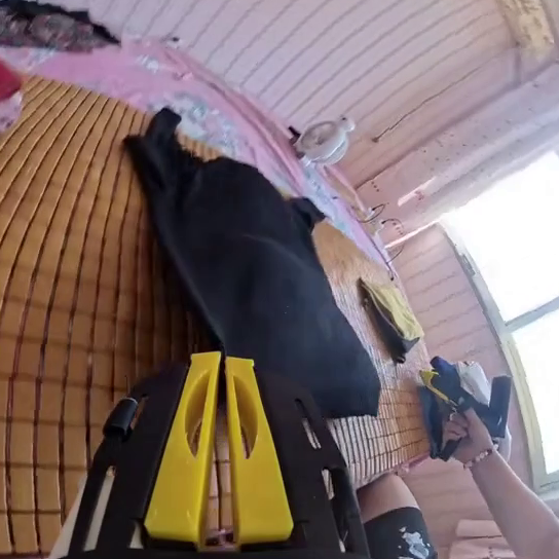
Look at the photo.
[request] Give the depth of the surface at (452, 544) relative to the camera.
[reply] The surface at (452, 544) is at a depth of 95.5 cm.
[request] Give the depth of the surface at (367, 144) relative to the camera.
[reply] The surface at (367, 144) is at a depth of 200.7 cm.
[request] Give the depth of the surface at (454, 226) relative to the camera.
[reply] The surface at (454, 226) is at a depth of 188.4 cm.
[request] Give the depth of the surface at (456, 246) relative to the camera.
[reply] The surface at (456, 246) is at a depth of 179.8 cm.
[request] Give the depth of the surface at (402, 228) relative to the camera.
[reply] The surface at (402, 228) is at a depth of 189.5 cm.
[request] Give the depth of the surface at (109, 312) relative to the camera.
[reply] The surface at (109, 312) is at a depth of 26.6 cm.
